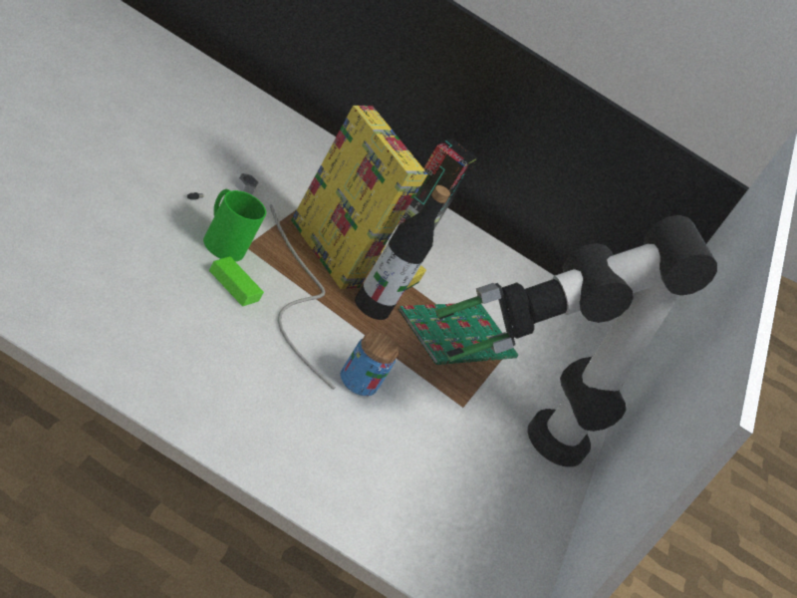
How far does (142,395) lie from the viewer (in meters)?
2.344

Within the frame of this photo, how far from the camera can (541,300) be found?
2475mm

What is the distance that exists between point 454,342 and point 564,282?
0.419 meters

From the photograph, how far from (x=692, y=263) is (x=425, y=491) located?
1.968ft

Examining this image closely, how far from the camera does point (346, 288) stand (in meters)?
2.826

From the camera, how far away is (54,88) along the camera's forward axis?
287.6cm

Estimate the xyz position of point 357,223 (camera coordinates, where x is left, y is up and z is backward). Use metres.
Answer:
(0.079, 0.145, -2.769)

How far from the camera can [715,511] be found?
14.457ft

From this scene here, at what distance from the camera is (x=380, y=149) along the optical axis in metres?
2.708

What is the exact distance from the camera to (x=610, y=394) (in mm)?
2630

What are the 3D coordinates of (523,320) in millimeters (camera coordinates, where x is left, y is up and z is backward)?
(-215, -37, -2480)

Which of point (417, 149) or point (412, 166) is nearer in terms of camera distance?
point (412, 166)

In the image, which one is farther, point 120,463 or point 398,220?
point 120,463

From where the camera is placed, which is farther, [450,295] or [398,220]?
[450,295]

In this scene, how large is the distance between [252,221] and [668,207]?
98.6 centimetres

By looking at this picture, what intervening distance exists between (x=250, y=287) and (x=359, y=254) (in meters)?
0.242

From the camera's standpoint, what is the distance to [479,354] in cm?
285.7
